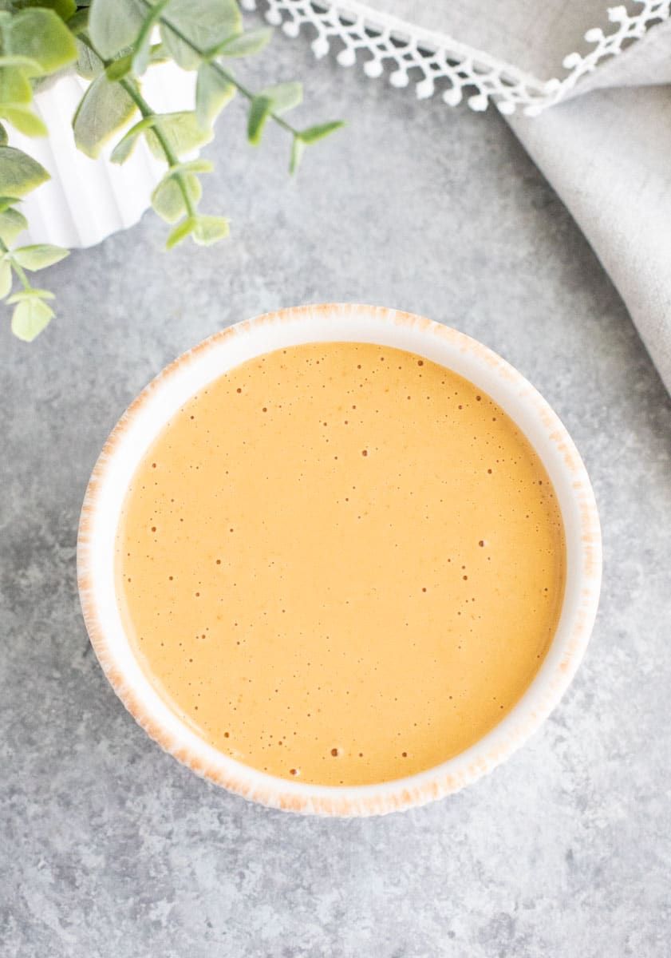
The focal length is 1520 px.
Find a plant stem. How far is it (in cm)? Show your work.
Location: (157, 129)
Opposite edges: (84, 33), (193, 215)
Size in the image = sqrt((193 - 84)**2 + (215 - 33)**2) = 212 px
True size ~ 4.6 cm
Distance from the camera = focal length * true size / size in the image = 1520 * 4.6 / 212 = 33.0 cm
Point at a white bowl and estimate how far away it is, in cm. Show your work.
Location: (330, 331)
Opposite edges: (77, 542), (598, 554)
Size in the image = sqrt((598 - 77)**2 + (554 - 542)**2) = 521 px
True size ~ 13.4 cm
Distance from the camera = focal length * true size / size in the image = 1520 * 13.4 / 521 = 39.1 cm
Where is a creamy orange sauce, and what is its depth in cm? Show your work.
Location: (341, 565)
Opposite edges: (120, 554), (564, 573)
Size in the image = sqrt((564 - 120)**2 + (573 - 554)**2) = 444 px
True size ~ 11.7 cm
Distance from the camera = focal length * true size / size in the image = 1520 * 11.7 / 444 = 40.1 cm
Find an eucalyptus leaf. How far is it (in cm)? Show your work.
Location: (100, 115)
Opposite edges: (82, 152), (116, 83)
Size in the image = sqrt((116 - 82)**2 + (152 - 83)**2) = 77 px
True size ~ 1.7 cm
Distance from the camera = focal length * true size / size in the image = 1520 * 1.7 / 77 = 33.6 cm
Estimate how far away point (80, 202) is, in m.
0.413
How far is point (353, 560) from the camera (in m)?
0.400
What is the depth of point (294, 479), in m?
0.401
